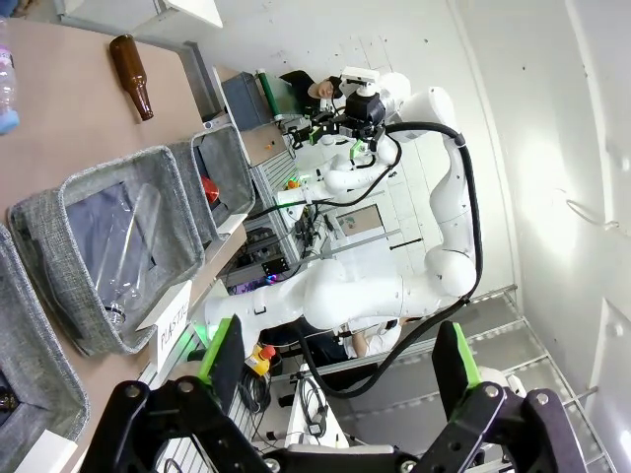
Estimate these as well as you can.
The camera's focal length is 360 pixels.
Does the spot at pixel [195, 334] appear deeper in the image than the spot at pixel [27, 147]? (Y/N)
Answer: Y
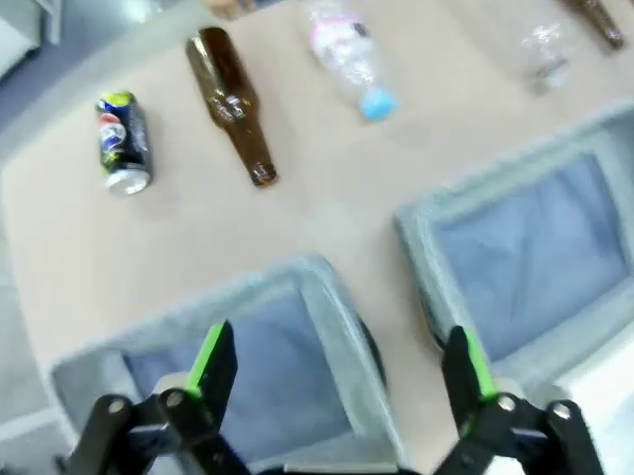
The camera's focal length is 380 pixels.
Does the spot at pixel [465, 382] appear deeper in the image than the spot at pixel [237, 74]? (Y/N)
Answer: N
